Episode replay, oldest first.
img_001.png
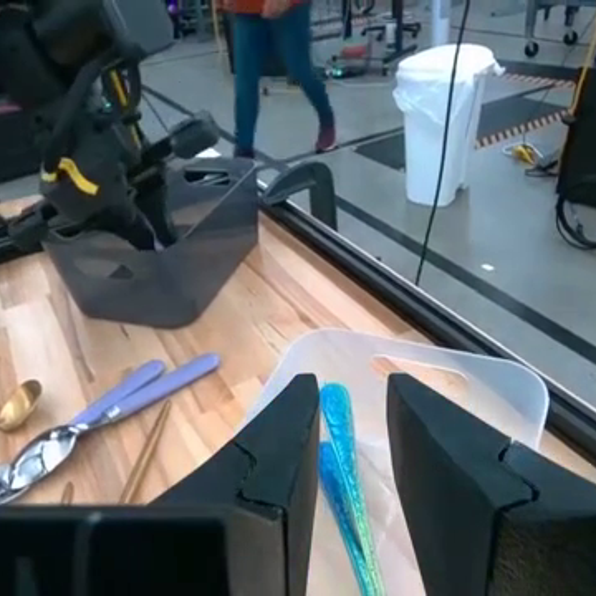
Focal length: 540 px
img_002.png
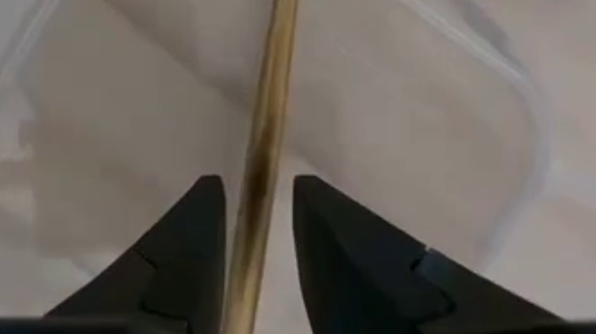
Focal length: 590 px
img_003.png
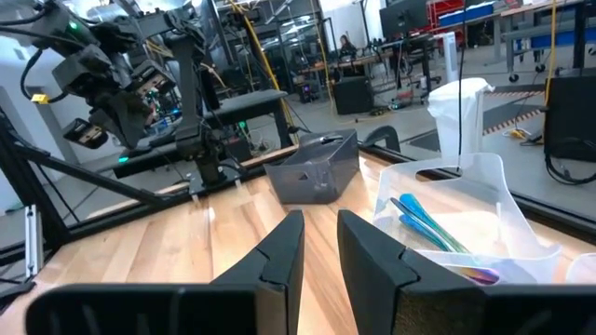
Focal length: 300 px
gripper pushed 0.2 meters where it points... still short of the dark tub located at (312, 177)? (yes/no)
Yes

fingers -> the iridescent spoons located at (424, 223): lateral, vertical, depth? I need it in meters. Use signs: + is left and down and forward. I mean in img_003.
-0.148, 0.141, 0.232

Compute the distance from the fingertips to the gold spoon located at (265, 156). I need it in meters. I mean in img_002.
0.018

